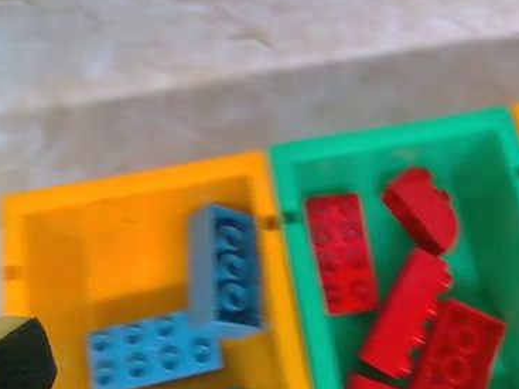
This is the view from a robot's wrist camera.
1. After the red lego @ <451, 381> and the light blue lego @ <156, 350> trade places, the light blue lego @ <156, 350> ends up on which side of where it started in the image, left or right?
right
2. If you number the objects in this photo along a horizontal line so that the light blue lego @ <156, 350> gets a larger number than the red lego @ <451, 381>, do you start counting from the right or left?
right
